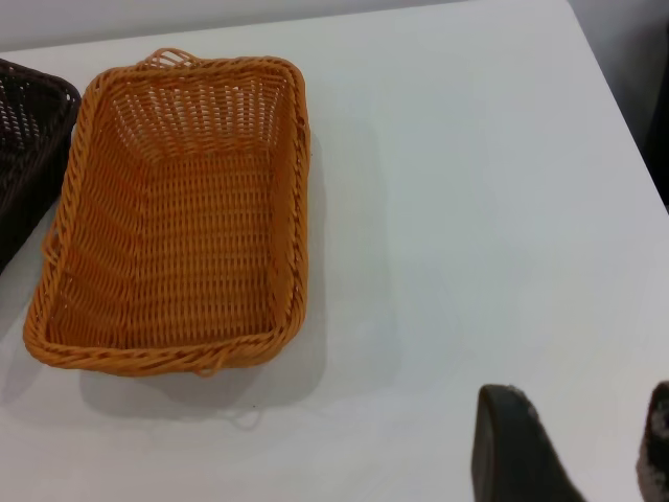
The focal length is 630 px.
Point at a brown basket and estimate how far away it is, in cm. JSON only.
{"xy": [175, 271], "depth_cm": 55.4}
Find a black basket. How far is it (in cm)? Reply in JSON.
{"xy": [38, 101], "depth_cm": 60.3}
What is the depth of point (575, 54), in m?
0.680
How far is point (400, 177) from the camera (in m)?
0.605
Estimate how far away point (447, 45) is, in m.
0.702
